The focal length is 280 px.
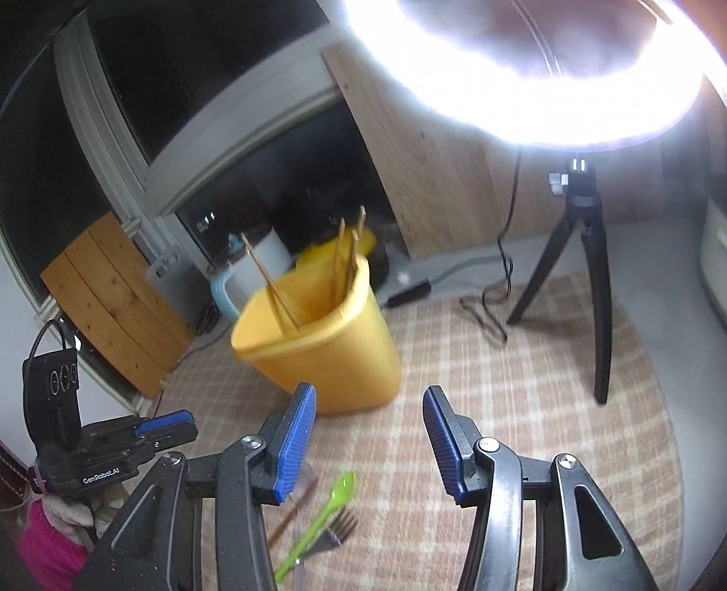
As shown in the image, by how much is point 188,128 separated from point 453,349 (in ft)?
2.219

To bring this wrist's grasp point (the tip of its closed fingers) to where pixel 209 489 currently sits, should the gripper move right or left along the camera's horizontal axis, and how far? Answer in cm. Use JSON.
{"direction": "left", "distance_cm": 4.8}

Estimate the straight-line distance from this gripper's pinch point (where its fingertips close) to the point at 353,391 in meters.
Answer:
0.154

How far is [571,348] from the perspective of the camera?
0.243m

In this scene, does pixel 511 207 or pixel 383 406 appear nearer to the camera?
pixel 383 406

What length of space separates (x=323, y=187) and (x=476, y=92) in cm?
46.8

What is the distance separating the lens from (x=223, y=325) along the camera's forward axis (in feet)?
2.123

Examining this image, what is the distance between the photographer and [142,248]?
605mm

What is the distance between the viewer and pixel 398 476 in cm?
23.5

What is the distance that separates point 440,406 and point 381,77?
0.445 m

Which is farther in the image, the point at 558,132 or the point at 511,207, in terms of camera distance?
the point at 511,207

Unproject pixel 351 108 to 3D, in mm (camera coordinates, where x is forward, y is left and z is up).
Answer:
(351, 24, 326)

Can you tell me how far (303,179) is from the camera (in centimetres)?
55.2

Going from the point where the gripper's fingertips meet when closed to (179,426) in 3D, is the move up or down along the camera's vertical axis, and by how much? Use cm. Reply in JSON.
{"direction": "down", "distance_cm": 5.3}

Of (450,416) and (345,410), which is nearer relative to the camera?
(450,416)

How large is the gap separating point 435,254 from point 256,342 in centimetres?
34.0

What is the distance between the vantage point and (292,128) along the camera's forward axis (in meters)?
0.465

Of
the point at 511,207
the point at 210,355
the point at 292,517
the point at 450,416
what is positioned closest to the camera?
the point at 450,416

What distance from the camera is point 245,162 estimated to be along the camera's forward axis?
53.0 cm

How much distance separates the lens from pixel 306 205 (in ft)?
1.961

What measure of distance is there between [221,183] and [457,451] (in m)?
0.734

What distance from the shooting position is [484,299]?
13.84 inches

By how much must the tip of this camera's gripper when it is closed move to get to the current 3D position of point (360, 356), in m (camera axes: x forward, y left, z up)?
(0.115, 0.006, 0.001)

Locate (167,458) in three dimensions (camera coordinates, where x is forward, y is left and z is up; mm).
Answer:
(64, 63, -45)

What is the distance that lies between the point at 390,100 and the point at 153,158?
2.064 feet

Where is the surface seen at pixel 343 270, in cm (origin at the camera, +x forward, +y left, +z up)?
(29.1, 2.4, 4.8)

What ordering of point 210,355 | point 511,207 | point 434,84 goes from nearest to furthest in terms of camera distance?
point 434,84 < point 511,207 < point 210,355
